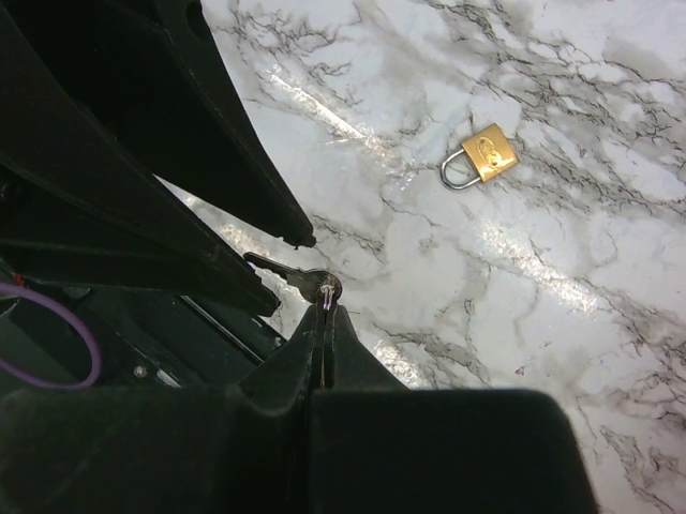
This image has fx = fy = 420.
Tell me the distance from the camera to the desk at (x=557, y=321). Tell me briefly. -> Looks like 13.5 inches.
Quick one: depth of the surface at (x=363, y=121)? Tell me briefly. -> 13.8 inches from the camera.
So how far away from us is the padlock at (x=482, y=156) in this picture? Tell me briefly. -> Approximately 12.9 inches.
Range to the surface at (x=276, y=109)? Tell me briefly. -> About 14.1 inches from the camera.
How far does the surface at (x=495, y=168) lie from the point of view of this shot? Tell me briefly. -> Depth: 13.0 inches.
